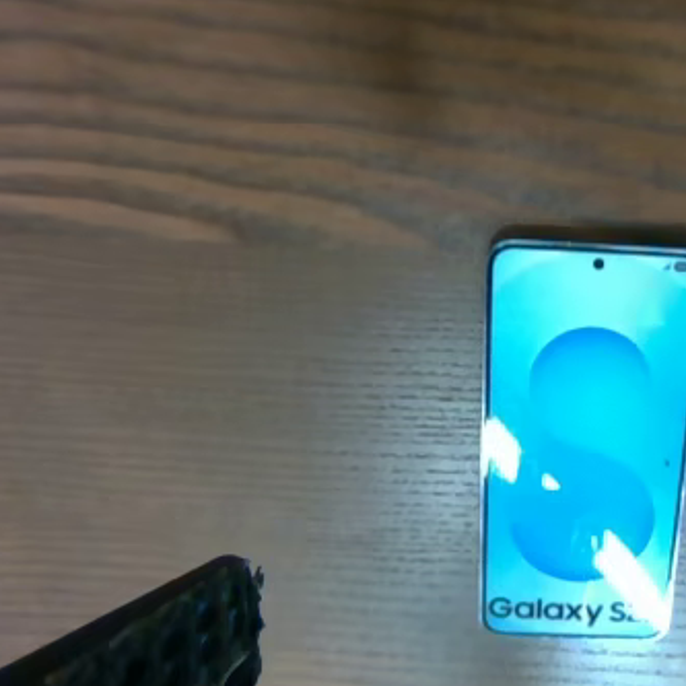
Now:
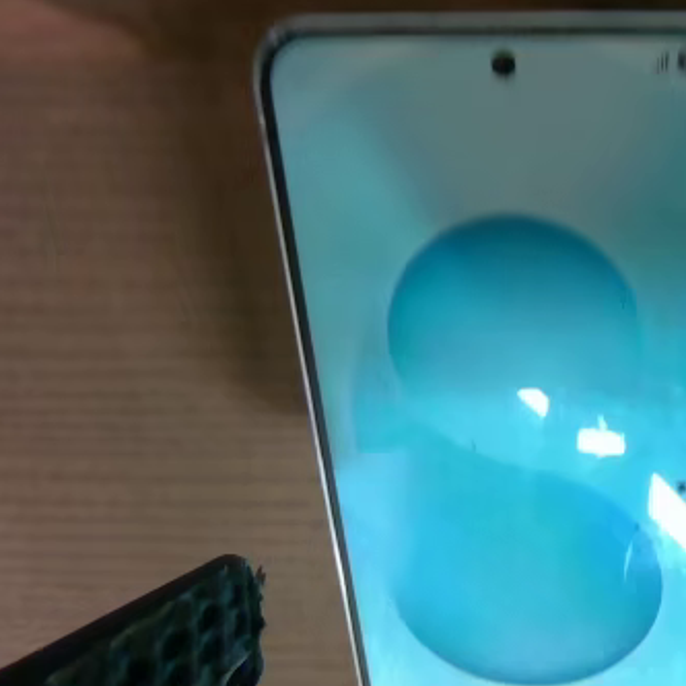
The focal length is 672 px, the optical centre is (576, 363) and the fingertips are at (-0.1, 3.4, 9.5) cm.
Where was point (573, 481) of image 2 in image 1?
[612, 458]
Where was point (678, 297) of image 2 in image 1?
[668, 370]
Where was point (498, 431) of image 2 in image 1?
[577, 430]
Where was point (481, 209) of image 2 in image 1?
[581, 324]
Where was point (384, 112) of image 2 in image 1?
[543, 280]
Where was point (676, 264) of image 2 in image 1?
[668, 354]
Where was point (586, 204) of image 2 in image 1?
[630, 324]
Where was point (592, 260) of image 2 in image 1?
[631, 348]
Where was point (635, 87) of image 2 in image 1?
[655, 276]
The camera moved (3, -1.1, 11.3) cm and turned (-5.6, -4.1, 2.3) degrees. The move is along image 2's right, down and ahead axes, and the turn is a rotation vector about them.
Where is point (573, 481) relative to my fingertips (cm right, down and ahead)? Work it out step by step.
In image 1: (612, 458)
Lens distortion: small
Corrected for the turn = (612, 458) rotated by (5.6, 4.1, -2.3) degrees = (662, 390)
Parallax in y = 390 − 481 = -91 px
Pixels from centre = 390 − 363 = 27 px
Depth = (focal length × move down − pixels from centre × move ahead) / parallax = (672 × (-1.1) − 27 × 11.3) / (-91) = (-739.2 − 305.1) / (-91) = -1044.3 / (-91) = 11.5 cm
Right of the camera = (x − centre x) × depth / focal length = (573 − 576) × 11.5 / 672 = -0.1 cm
Down from the camera = (y − centre y) × depth / focal length = (481 − 363) × 11.5 / 672 = 2.0 cm
From the fingertips = (right, down, depth) − fingertips = (-0.1, 2.0, 11.5) − (-0.1, 3.4, 9.5) = (0.0, -1.4, 2.0) cm
Would closing now pinch that exact spot? no
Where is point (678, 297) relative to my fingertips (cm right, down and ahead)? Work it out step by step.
In image 1: (668, 370)
Lens distortion: small
Corrected for the turn = (668, 370) rotated by (5.6, 4.1, -2.3) degrees = (717, 299)
Parallax in x = 717 − 678 = 39 px
Pixels from centre = 717 − 576 = 141 px
Depth = (focal length × move right − pixels from centre × move ahead) / parallax = (672 × 3 − 141 × 11.3) / 39 = (2016 − 1593.3) / 39 = 422.7 / 39 = 10.8 cm
Right of the camera = (x − centre x) × depth / focal length = (678 − 576) × 10.8 / 672 = 1.6 cm
Down from the camera = (y − centre y) × depth / focal length = (297 − 363) × 10.8 / 672 = -1.1 cm
From the fingertips = (right, down, depth) − fingertips = (1.6, -1.1, 10.8) − (-0.1, 3.4, 9.5) = (1.7, -4.5, 1.3) cm
Would closing now pinch that exact spot? no
